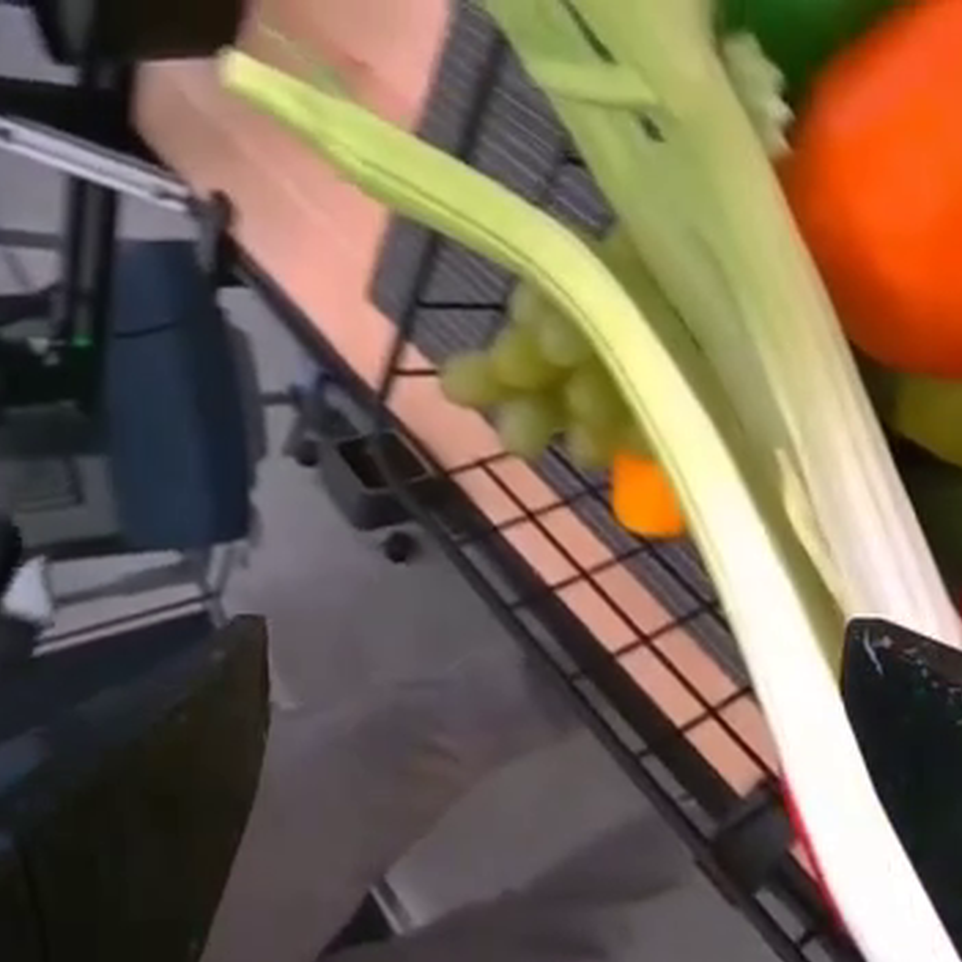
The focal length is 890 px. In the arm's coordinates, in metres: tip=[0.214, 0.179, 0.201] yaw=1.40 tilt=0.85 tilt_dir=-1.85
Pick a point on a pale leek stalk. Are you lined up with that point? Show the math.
Pale leek stalk: pixel (713, 552)
Spot straight below the gripper: (880, 522)
Error right in the image ≈ -0.031 m
Error up in the image ≈ -0.013 m
Image right, in the arm's axes = (cos(yaw), sin(yaw)) = (cos(1.40), sin(1.40)) = (0.170, 0.985)
Image up, in the arm's axes = (-sin(yaw), cos(yaw)) = (-0.985, 0.170)
Move = error right * image right + error up * image up = -0.031 * (0.170, 0.985) + (-0.013) * (-0.985, 0.170) = (0.008, -0.033) m
Target = tip + move = (0.214, 0.179) + (0.008, -0.033) = (0.222, 0.146) m
Distance to move = sqrt(0.008^2 + (-0.033)^2) = 0.034 m
Lined up (within 0.02 m)? 0.034 >= 0.02, so no
